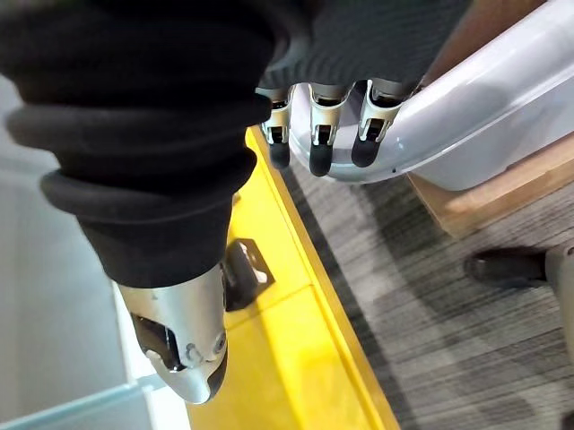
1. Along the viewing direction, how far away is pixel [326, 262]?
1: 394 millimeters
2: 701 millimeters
2
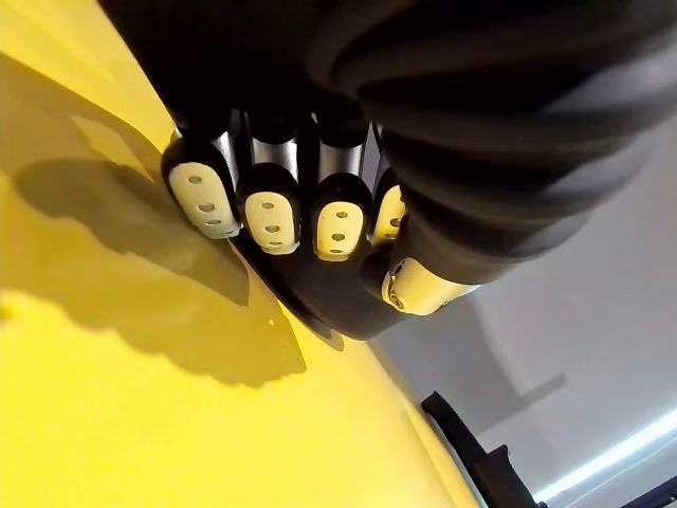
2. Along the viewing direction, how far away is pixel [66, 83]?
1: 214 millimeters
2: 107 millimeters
2
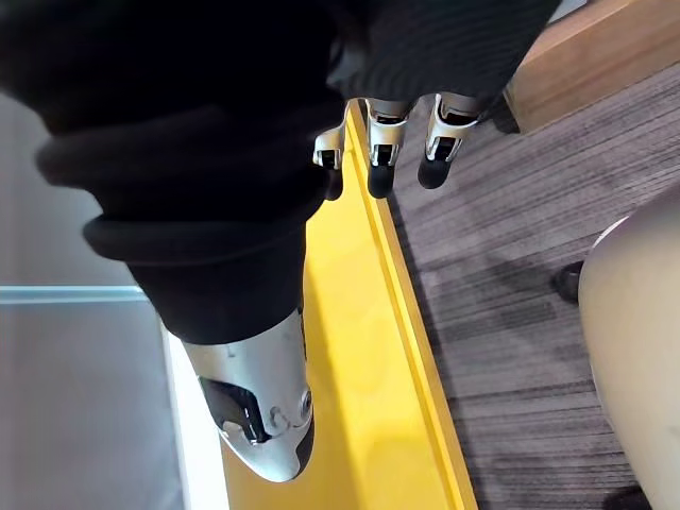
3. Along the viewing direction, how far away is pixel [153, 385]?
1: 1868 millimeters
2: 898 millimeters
2
